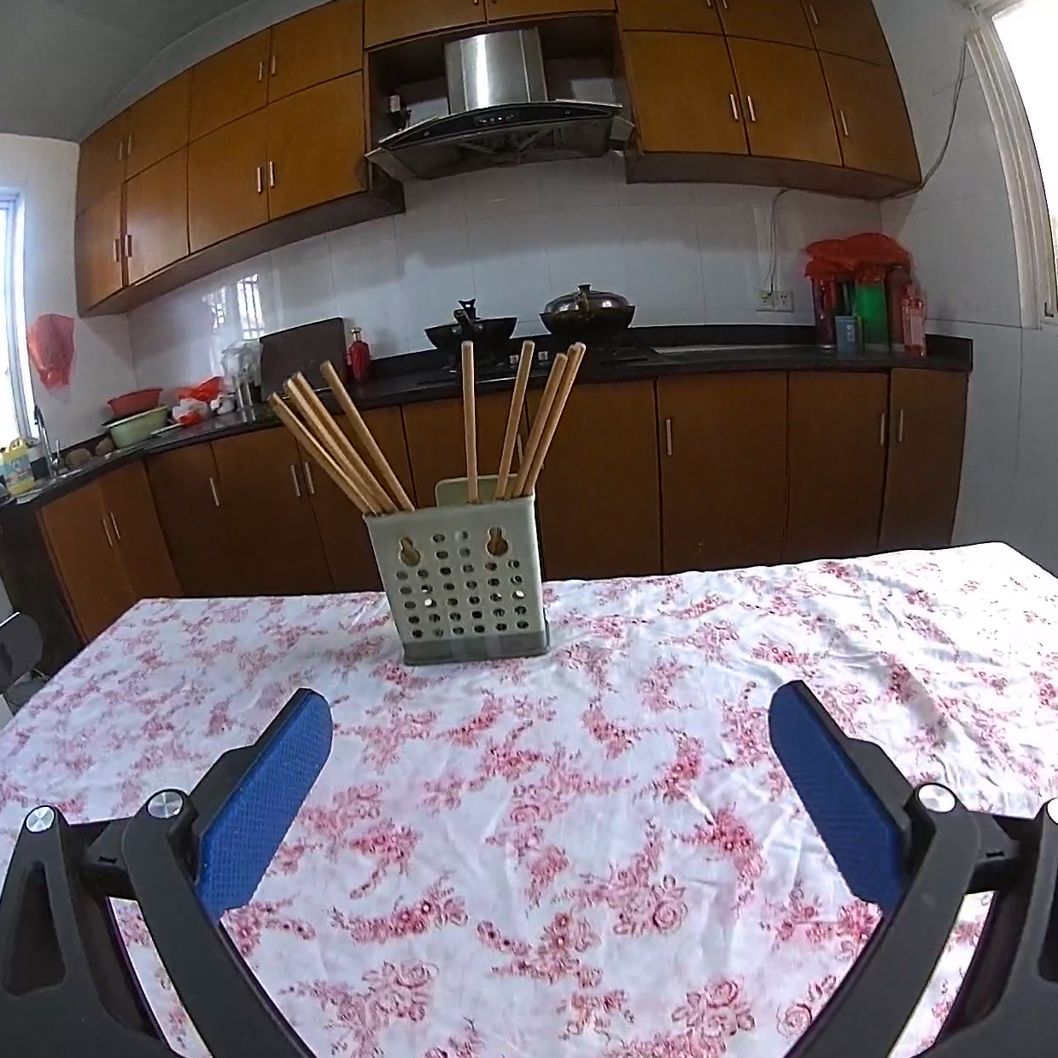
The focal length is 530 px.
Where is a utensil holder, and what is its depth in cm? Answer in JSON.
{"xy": [459, 567], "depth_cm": 40.0}
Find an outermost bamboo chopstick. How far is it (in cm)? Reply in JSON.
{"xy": [578, 352], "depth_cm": 31.2}
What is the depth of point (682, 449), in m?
1.501
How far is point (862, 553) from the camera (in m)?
1.596
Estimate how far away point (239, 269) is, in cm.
181.9
